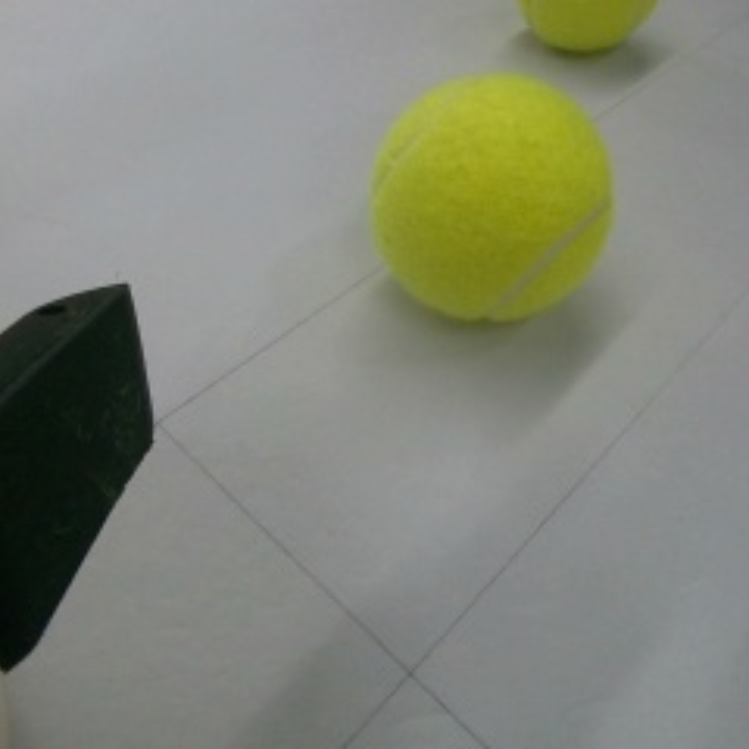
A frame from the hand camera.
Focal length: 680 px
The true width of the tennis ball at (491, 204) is 6.0 centimeters.
